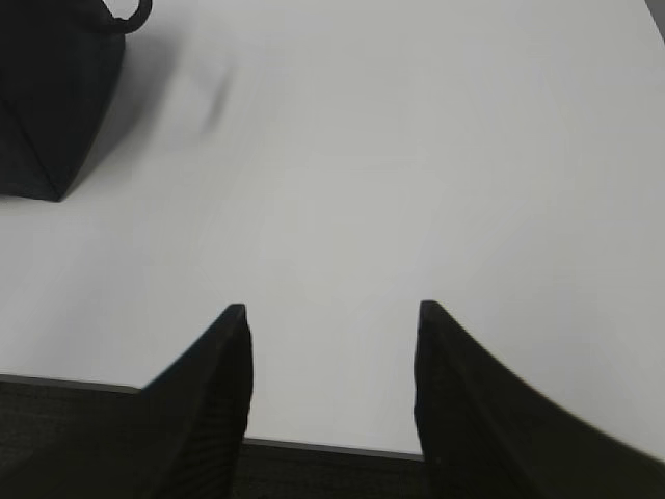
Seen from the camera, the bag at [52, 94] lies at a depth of 396 mm.
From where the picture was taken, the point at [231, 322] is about 104 mm away.
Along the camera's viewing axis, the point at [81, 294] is 385 mm out.
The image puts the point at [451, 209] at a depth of 432 mm.
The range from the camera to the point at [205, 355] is 92 mm.
